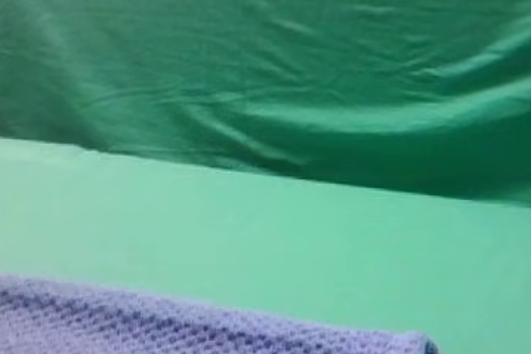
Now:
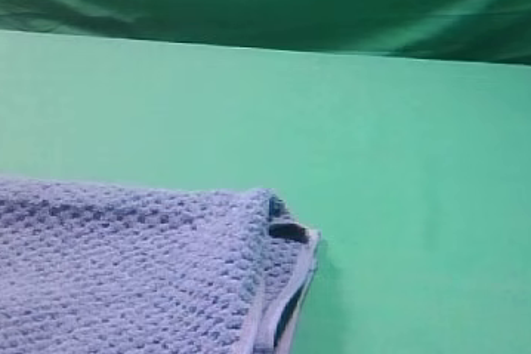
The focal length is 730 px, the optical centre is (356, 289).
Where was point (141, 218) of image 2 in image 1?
[306, 350]
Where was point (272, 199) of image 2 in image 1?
[428, 343]
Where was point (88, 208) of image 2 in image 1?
[260, 336]
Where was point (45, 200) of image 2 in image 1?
[224, 326]
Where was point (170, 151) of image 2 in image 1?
[331, 286]
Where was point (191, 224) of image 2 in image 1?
out of view
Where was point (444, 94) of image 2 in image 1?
out of view
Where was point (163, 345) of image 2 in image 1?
out of view
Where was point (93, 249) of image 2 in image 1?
out of view
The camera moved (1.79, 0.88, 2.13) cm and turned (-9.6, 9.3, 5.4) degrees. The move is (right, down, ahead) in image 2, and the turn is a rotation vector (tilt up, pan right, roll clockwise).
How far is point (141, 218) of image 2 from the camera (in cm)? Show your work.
Same point in image 1: (306, 350)
Lens distortion: small
With the camera's turn undone = (306, 350) rotated by (9.6, -9.3, -5.4) degrees = (185, 238)
Parallax in x = 185 − 141 = 44 px
Pixels from centre = 185 − 356 = -171 px
Depth = (focal length × move right − pixels from centre × move ahead) ÷ parallax = (730 × 1.79 − (-171) × 2.13) ÷ 44 = (1306.7 − (-364.23)) ÷ 44 = 1670.93 ÷ 44 = 38.0 cm
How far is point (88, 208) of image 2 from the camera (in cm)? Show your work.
Same point in image 1: (260, 336)
Lens distortion: small
With the camera's turn undone = (260, 336) rotated by (9.6, -9.3, -5.4) degrees = (134, 228)
Parallax in x = 134 − 88 = 46 px
Pixels from centre = 134 − 356 = -222 px
Depth = (focal length × move right − pixels from centre × move ahead) ÷ parallax = (730 × 1.79 − (-222) × 2.13) ÷ 46 = (1306.7 − (-472.86)) ÷ 46 = 1779.56 ÷ 46 = 38.7 cm
